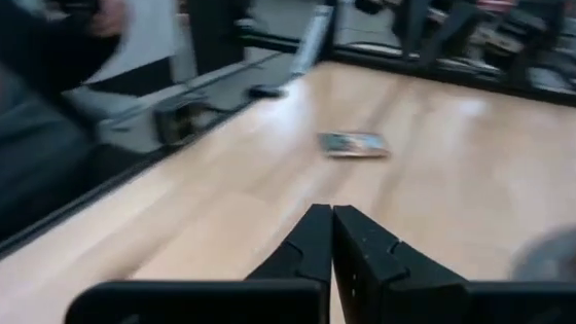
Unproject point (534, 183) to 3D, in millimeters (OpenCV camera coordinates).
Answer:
(270, 24, 357)

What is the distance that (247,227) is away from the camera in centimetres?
28.8

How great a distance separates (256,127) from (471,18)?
272 mm

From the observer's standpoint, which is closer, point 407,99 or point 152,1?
point 407,99

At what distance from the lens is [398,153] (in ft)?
1.315

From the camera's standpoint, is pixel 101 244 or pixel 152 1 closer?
pixel 101 244

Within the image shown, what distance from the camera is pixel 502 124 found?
18.88 inches

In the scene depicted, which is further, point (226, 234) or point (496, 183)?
point (496, 183)

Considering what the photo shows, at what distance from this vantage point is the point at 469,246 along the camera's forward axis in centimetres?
27.8

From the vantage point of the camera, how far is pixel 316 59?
68.3 cm

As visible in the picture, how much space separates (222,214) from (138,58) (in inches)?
96.34

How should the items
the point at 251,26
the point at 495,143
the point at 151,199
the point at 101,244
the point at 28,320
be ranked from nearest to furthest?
the point at 28,320 < the point at 101,244 < the point at 151,199 < the point at 495,143 < the point at 251,26

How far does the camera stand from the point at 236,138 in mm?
418

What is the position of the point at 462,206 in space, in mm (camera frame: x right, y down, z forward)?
(170, 43, 322)

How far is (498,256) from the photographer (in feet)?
0.882

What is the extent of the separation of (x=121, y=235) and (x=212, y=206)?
76mm

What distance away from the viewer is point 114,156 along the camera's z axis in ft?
2.251

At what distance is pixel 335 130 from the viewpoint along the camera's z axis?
44.7cm

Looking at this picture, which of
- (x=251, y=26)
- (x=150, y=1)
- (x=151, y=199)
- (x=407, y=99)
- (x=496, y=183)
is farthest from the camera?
(x=150, y=1)

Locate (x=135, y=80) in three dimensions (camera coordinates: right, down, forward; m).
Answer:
(-1.096, -0.584, 2.420)

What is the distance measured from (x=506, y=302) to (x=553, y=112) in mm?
639

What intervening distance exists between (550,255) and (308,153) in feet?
0.806

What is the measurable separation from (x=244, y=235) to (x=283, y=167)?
0.108 metres
